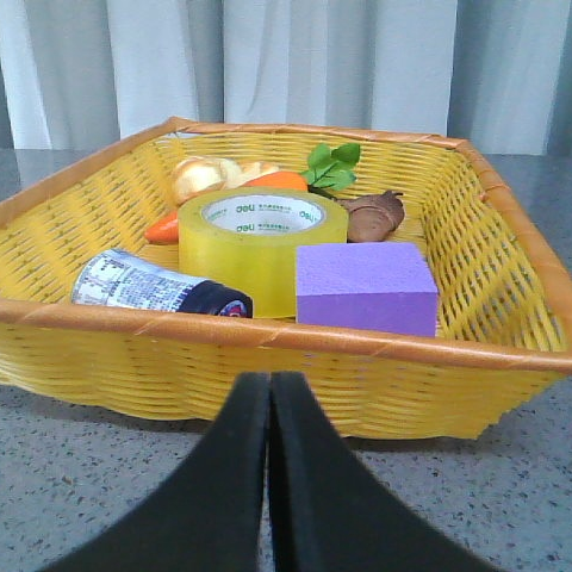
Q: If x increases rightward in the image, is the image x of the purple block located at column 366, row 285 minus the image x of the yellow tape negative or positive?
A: positive
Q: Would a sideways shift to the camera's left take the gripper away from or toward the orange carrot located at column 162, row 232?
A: toward
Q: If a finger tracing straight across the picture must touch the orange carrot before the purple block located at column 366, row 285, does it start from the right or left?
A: left
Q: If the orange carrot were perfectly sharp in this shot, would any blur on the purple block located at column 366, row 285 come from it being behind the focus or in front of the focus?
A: in front of the focus
